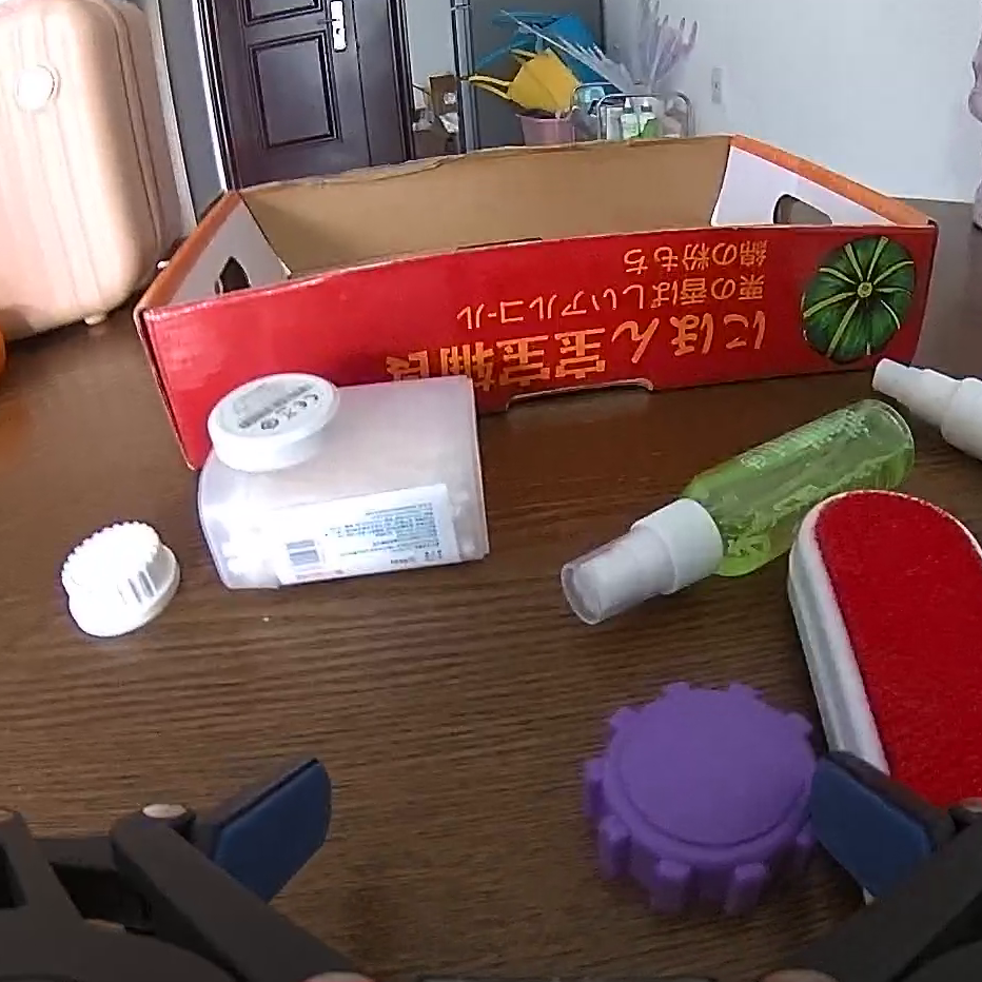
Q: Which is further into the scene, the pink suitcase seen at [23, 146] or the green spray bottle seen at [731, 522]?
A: the pink suitcase
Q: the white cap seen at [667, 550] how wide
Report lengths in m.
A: 0.018 metres
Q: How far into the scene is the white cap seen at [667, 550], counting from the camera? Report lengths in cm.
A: 20.7 centimetres
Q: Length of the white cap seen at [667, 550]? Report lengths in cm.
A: 4.5 centimetres
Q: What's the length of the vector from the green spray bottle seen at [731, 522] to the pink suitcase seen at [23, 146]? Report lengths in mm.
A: 482 millimetres
